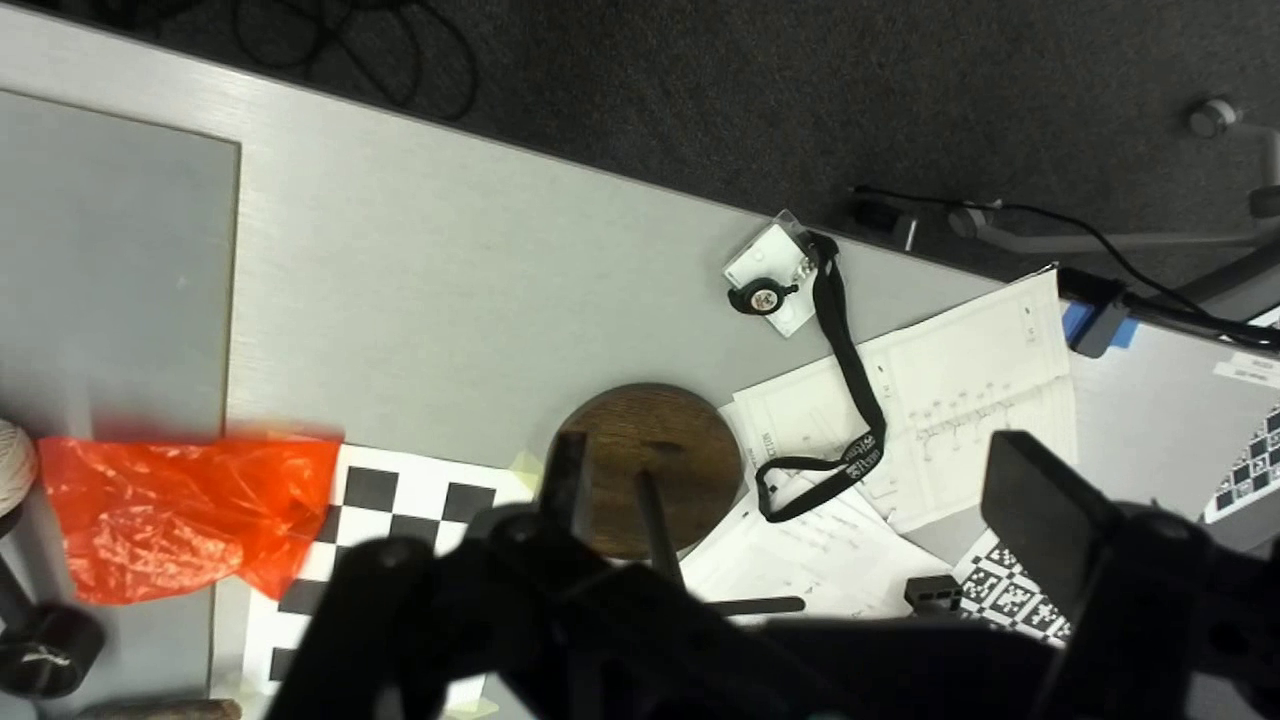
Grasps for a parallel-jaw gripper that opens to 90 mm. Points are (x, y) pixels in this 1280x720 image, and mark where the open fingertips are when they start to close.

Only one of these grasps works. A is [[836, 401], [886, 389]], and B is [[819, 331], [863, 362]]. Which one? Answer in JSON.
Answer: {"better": "A", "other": "too_narrow"}

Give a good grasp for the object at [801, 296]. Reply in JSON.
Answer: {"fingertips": [[812, 355], [871, 339]]}

